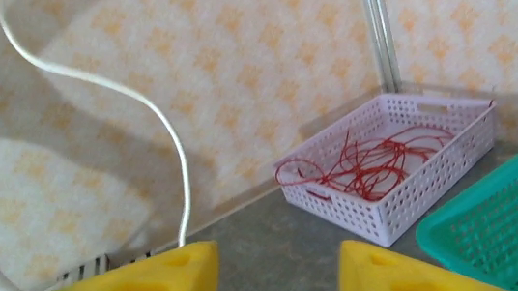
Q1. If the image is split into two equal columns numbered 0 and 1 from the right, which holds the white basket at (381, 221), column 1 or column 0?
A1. column 0

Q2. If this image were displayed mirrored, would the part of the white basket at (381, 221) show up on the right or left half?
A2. left

